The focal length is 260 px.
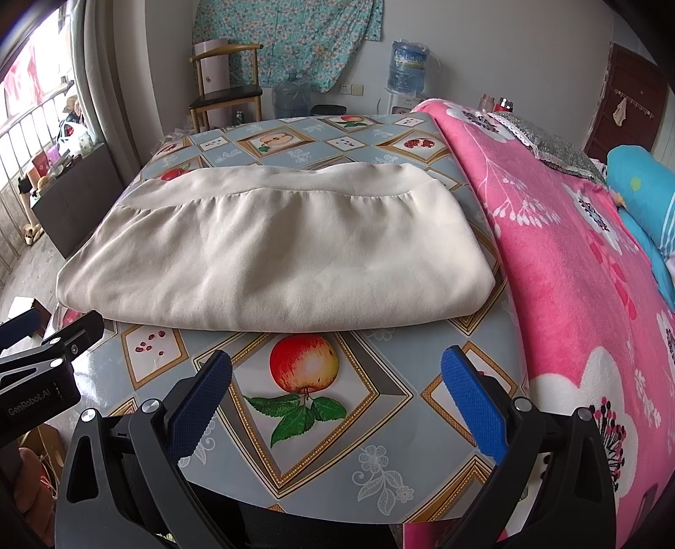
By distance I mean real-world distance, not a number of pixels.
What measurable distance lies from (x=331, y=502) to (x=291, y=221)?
255 millimetres

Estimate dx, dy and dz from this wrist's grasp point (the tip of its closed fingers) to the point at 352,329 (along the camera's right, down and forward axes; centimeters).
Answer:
(1.3, 0.3, 7.5)

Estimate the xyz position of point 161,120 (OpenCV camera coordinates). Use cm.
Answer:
(-110.3, -101.4, 114.3)

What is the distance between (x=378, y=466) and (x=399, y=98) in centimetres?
189.7

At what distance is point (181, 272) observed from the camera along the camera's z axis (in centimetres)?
22.6

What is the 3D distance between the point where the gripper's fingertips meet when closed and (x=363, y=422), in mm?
86

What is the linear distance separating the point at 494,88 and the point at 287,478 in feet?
8.080

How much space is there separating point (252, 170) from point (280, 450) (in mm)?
325

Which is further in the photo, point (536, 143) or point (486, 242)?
point (536, 143)

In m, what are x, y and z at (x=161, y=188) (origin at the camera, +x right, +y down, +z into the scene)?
(-0.276, -0.145, 0.329)

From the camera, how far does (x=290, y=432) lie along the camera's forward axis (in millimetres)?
167

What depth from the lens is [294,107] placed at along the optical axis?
1481mm

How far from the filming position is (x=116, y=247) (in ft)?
0.747

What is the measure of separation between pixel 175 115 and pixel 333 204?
176.4 centimetres

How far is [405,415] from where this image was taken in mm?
176

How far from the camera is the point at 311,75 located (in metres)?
1.443

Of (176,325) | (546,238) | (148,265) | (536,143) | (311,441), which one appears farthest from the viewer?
(536,143)

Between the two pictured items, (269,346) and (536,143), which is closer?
(269,346)

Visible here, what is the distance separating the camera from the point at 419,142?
450 millimetres

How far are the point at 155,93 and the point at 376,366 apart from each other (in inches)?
72.06

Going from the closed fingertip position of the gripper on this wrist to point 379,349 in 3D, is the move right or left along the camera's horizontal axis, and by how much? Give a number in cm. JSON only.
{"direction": "right", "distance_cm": 3.7}

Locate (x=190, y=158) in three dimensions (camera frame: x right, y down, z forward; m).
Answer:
(-0.298, -0.252, 0.435)

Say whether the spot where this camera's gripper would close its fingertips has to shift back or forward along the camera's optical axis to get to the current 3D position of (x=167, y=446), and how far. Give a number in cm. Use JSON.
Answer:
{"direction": "back", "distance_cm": 7.8}

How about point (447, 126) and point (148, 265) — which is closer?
point (148, 265)

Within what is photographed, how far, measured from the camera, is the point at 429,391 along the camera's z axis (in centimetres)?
18.8

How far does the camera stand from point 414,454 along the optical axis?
156 millimetres

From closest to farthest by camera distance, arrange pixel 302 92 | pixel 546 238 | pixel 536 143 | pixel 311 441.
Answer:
pixel 311 441 < pixel 546 238 < pixel 536 143 < pixel 302 92
